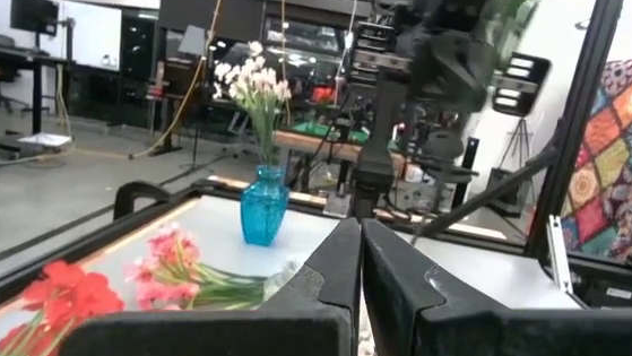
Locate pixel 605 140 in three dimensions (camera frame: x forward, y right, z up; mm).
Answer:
(3314, 2705, 349)

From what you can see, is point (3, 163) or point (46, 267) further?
point (3, 163)

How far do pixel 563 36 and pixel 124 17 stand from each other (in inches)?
213.61

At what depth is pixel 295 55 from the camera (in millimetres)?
4649

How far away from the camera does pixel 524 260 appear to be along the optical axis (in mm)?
757

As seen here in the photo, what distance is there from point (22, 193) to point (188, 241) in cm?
331.3

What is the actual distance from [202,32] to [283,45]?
39.98 inches

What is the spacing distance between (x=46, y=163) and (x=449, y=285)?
4.548 meters

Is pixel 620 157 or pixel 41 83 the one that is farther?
pixel 41 83

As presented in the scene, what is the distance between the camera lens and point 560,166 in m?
0.722

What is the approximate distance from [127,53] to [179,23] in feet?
2.440

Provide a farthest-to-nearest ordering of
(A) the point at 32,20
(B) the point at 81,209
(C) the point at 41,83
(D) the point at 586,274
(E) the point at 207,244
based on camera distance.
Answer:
(C) the point at 41,83, (A) the point at 32,20, (B) the point at 81,209, (D) the point at 586,274, (E) the point at 207,244

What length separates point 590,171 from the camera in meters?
3.441

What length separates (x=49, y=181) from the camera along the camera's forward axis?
3325 millimetres

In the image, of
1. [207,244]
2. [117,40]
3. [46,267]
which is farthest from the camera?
[117,40]

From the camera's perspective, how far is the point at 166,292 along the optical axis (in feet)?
1.328

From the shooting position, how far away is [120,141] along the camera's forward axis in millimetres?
4667

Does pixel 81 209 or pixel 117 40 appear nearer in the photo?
pixel 81 209

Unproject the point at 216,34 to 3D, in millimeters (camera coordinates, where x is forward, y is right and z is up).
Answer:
(4607, -1250, 1808)

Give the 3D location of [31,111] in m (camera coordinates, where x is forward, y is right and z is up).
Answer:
(3.890, -2.999, 0.703)

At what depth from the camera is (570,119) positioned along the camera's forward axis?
0.707 meters

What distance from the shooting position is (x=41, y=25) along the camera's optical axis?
3369 millimetres

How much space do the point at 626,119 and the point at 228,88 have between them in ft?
12.514
